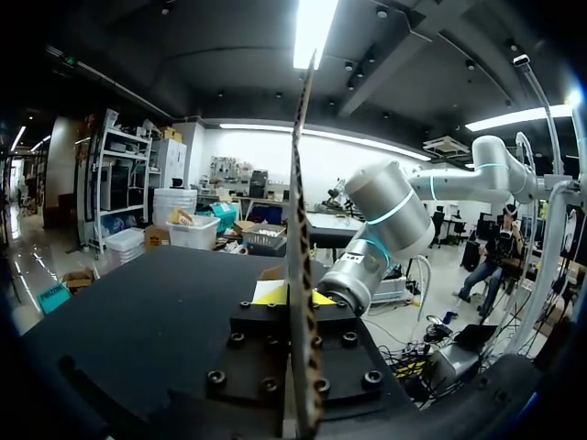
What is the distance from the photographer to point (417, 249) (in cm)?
30.8

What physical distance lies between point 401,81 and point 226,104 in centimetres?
406.0

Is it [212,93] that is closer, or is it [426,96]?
[426,96]

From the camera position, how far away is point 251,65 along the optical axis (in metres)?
2.79

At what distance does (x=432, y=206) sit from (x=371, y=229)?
6.17 meters

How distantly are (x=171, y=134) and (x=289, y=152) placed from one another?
297.4 cm

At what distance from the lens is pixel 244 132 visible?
4.71 metres

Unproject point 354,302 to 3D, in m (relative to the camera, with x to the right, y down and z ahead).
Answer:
(0.092, 0.135, 0.269)

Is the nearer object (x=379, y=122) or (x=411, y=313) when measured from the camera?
(x=411, y=313)

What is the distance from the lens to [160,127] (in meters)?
3.09

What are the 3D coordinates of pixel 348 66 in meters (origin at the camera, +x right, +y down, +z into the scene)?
(0.895, -2.520, 2.474)

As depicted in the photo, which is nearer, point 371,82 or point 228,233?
point 228,233

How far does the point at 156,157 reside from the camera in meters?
3.10

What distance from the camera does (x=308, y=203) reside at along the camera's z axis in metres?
4.94

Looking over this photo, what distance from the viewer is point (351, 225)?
5.401 ft

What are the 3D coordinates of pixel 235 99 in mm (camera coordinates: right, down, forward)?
(-1515, -2938, 4114)

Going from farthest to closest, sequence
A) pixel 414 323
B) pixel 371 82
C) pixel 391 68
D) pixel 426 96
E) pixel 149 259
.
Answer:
pixel 426 96, pixel 371 82, pixel 391 68, pixel 414 323, pixel 149 259

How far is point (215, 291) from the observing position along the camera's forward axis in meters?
0.42

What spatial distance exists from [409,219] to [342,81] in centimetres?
391.1

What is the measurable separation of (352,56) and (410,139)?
3221 mm

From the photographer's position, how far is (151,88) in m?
2.28

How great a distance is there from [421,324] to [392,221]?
167.4cm

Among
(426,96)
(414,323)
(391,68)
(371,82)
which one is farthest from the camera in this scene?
(426,96)
